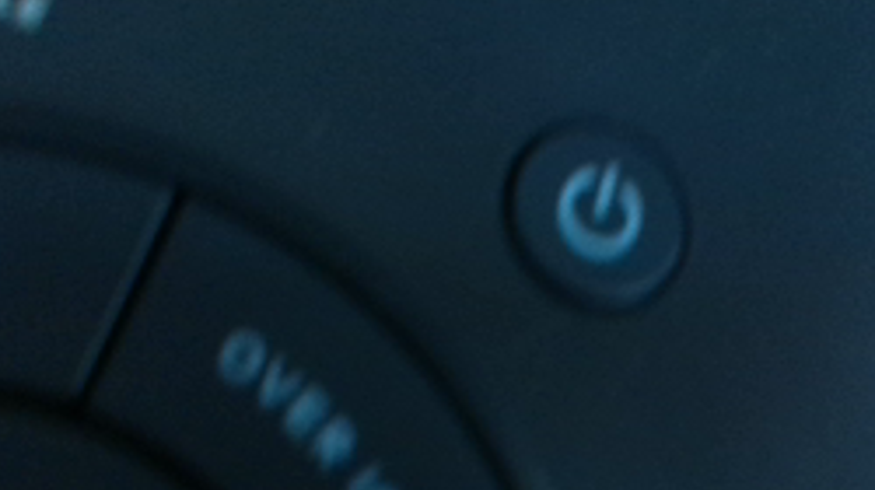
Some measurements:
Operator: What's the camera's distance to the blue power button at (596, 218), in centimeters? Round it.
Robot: 7
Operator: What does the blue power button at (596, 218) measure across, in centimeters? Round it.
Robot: 1
